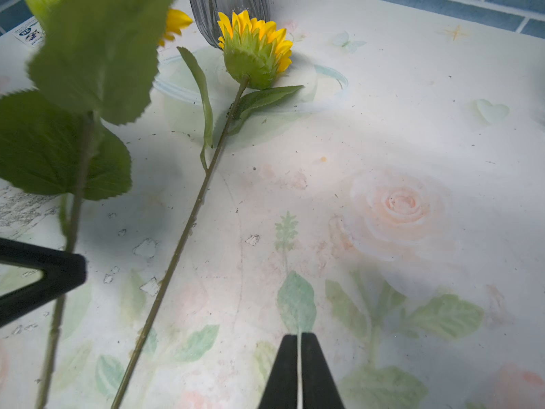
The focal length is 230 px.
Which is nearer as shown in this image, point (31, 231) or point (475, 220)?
point (475, 220)

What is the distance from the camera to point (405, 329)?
0.530ft

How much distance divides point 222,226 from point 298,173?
8.9 centimetres

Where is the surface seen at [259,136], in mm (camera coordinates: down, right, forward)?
(-71, -14, 263)

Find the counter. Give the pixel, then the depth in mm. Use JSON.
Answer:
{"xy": [423, 106], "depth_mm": 252}

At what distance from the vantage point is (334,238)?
0.657 ft

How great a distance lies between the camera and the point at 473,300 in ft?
0.53

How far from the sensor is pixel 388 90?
0.27m

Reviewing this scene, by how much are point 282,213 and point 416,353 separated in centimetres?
14.6

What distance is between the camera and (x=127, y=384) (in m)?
0.18

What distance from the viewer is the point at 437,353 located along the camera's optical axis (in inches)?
5.98

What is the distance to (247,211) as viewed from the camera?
224mm

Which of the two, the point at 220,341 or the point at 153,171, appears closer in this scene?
the point at 220,341

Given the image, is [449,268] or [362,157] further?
[362,157]

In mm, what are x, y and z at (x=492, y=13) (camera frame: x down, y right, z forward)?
(-254, 312, 306)

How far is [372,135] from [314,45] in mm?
164

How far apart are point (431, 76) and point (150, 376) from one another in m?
0.40

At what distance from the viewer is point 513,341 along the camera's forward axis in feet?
0.48
